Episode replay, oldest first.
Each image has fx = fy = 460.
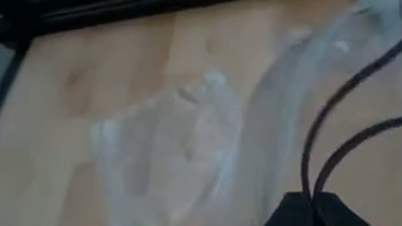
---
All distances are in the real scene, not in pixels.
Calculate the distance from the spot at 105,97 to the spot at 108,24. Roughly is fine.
14cm
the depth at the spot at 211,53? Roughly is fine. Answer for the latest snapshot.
It's about 54cm away.
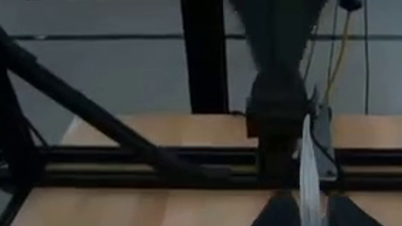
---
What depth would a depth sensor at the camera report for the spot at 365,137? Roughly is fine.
Roughly 72cm from the viewpoint.
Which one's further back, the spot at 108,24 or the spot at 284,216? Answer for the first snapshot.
I think the spot at 108,24.
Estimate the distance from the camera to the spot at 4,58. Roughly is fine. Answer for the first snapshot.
Roughly 66cm.
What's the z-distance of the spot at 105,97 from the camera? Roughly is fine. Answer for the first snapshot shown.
The depth is 54cm.
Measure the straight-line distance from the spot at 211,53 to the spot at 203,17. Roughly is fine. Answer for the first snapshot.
My estimate is 7cm.
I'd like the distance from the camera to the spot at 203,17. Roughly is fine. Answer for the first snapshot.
I'd say 59cm.
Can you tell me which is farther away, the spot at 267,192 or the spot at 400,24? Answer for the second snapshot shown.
The spot at 400,24 is farther.
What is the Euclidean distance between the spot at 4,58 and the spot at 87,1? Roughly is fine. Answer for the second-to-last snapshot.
Roughly 13cm in a straight line.
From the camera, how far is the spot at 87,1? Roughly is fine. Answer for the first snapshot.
Looks like 66cm.
